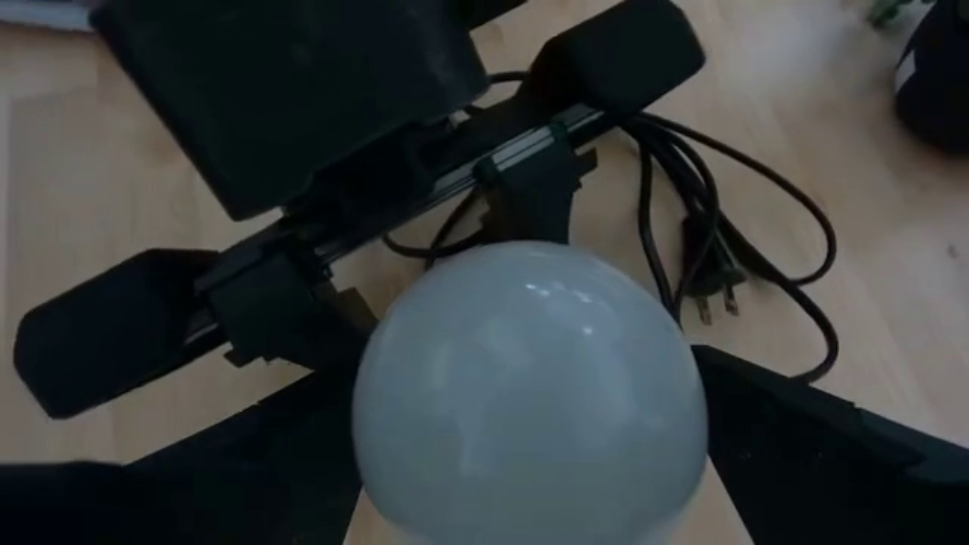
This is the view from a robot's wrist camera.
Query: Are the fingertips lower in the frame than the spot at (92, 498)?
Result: No.
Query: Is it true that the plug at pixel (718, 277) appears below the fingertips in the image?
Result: No.
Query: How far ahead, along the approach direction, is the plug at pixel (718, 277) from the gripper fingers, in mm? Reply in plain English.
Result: The approach-axis offset between the TCP and the plug at pixel (718, 277) is 119 mm.
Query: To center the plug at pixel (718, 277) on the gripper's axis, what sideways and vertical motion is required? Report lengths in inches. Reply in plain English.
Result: The in-plane displacement from the gripper axis to the plug at pixel (718, 277) amounts to 3.8 in right and 1.0 in down.
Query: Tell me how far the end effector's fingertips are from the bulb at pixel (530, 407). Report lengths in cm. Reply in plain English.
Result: From the end effector fingertips to the bulb at pixel (530, 407) it is 3.5 cm.
